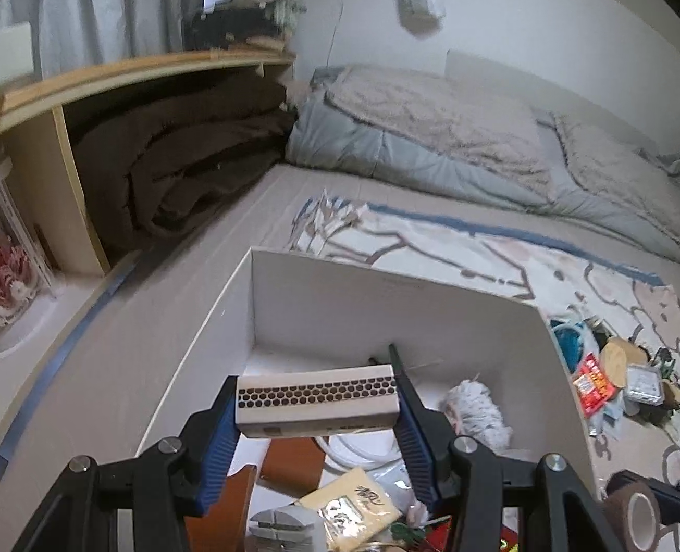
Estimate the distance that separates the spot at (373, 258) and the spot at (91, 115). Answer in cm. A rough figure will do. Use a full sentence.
The vector from the spot at (373, 258) to the spot at (91, 115) has a length of 49 cm.
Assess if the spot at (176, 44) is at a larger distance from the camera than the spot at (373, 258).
yes
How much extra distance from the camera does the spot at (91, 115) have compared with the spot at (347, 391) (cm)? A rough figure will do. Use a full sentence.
The difference in camera distance, the spot at (91, 115) minus the spot at (347, 391), is 22 cm.
